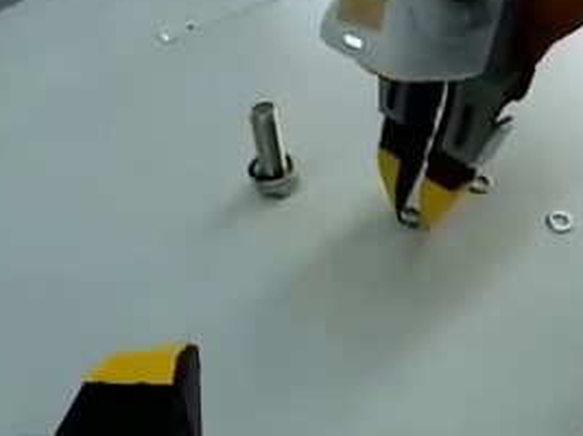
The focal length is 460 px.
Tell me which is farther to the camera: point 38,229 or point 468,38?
point 38,229

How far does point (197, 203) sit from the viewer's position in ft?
1.10

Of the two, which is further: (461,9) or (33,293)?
(33,293)

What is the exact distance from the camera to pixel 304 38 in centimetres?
51.1

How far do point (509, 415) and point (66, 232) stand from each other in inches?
12.67

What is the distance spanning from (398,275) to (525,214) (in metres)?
0.10

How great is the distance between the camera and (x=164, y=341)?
261 millimetres

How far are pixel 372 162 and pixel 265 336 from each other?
0.16m

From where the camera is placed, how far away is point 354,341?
0.25 meters

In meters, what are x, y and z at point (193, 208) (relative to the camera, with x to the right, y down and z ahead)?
(-0.072, -0.006, 0.334)

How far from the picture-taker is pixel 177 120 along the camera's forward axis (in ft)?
1.36

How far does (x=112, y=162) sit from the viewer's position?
0.38 metres

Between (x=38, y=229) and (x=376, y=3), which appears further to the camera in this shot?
(x=38, y=229)

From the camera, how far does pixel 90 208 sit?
1.138 ft

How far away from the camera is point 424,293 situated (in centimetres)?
26.0

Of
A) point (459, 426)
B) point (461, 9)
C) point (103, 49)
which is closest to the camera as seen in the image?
point (461, 9)

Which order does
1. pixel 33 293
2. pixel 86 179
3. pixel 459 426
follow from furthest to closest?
pixel 86 179 → pixel 33 293 → pixel 459 426

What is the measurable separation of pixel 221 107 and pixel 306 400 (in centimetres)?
28.3

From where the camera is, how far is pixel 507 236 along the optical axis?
27.8 centimetres

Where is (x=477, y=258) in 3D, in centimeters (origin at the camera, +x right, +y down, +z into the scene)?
(11.4, 2.7, 27.1)

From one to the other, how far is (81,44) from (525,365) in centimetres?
65.3

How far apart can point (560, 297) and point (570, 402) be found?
0.07 metres

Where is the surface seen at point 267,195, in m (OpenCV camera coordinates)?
(-0.017, -0.016, 0.333)
